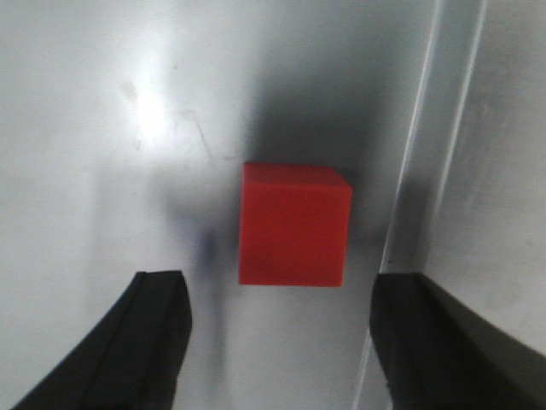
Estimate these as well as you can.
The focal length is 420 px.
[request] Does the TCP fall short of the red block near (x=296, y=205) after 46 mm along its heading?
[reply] no
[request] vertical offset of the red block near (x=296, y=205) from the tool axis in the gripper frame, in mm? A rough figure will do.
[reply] 20 up
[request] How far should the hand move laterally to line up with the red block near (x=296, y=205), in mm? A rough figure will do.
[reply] 8 right
